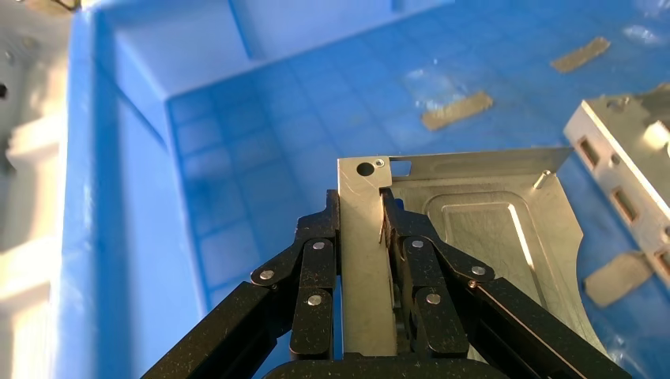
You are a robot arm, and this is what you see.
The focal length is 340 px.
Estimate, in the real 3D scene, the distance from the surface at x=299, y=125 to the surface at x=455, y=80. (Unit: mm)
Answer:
Approximately 128 millimetres.
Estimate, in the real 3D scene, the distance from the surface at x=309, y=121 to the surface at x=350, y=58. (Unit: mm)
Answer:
Approximately 79 millimetres.
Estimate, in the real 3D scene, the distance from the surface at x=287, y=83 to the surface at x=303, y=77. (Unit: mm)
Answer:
Approximately 14 millimetres.
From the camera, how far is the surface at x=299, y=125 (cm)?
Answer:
Maybe 26.1 centimetres.
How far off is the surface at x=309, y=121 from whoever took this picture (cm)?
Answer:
Around 26.2 centimetres.
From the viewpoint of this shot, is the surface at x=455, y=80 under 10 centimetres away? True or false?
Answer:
False.
